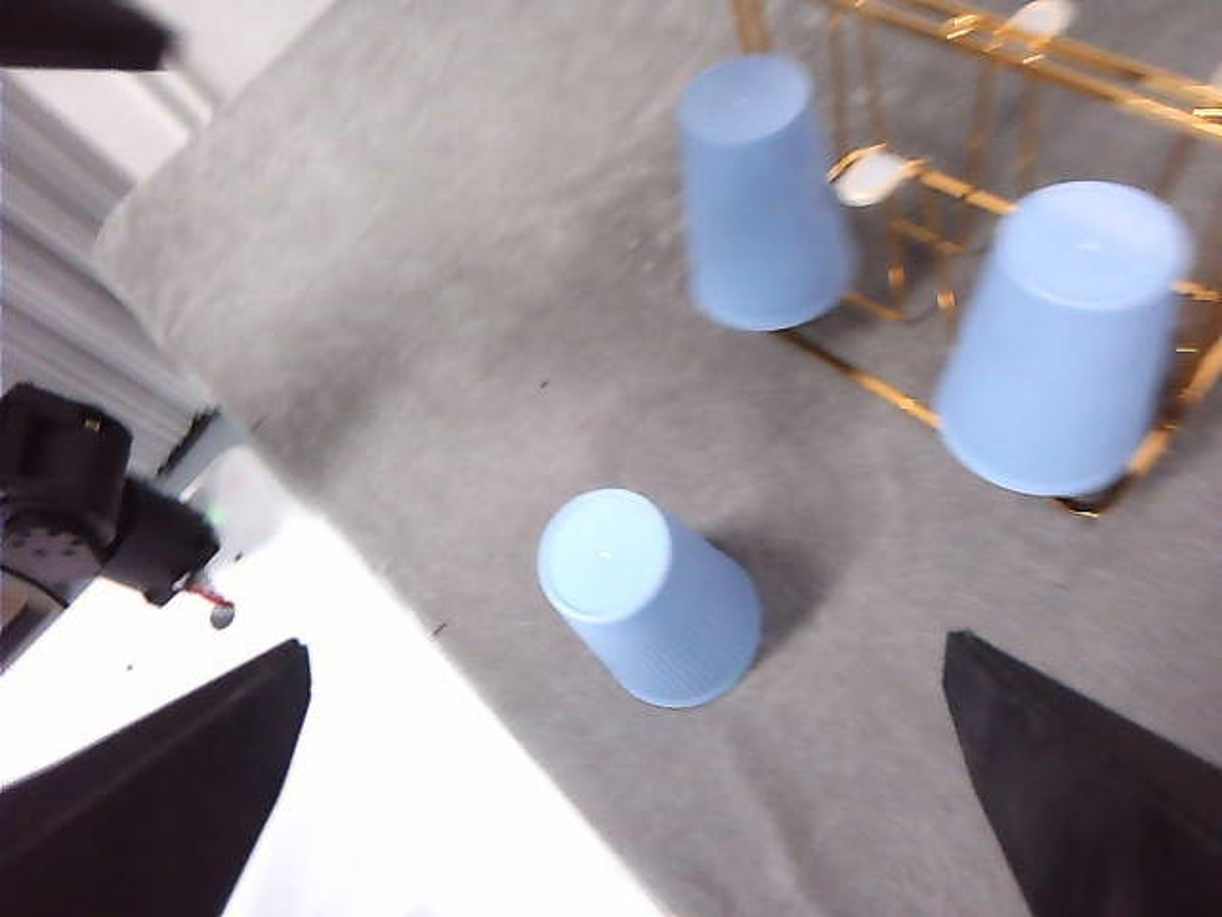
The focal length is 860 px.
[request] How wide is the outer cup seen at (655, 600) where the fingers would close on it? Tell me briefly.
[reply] The estimated width of the outer cup seen at (655, 600) is 65 millimetres.
